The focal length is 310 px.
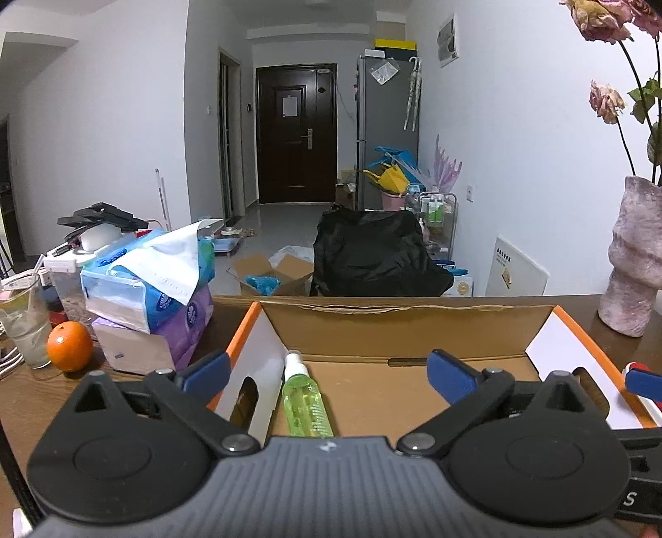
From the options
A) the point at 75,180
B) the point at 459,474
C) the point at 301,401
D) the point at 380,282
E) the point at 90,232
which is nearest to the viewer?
the point at 459,474

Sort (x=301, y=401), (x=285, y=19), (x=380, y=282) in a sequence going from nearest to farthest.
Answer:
(x=301, y=401), (x=380, y=282), (x=285, y=19)

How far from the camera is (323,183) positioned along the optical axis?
445.7 cm

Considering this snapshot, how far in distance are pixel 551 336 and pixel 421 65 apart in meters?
2.807

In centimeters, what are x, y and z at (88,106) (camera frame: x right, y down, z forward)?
(-224.5, -157.9, 188.4)

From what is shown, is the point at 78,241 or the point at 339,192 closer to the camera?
the point at 78,241

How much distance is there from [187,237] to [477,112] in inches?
65.94

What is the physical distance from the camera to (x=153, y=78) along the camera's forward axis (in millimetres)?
1880

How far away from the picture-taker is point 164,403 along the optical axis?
7.2 centimetres

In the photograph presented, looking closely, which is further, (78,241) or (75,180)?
(75,180)

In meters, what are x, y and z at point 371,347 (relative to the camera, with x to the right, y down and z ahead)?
(0.043, 0.073, 0.313)

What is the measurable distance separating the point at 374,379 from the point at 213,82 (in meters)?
3.300

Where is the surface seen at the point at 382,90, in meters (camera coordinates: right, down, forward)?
(0.474, -1.665, 2.400)

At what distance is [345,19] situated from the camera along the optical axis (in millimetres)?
3085

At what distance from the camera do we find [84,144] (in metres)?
2.029

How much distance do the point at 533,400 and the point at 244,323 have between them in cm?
22.9

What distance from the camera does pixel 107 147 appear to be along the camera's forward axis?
207.7 cm

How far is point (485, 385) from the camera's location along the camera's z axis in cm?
8.5

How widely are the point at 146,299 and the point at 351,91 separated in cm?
452.9

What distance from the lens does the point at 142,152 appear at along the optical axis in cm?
214.0

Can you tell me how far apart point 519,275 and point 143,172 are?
276.8cm

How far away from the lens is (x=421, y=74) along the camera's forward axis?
7.412 ft

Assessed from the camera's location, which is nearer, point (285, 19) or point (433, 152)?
point (433, 152)
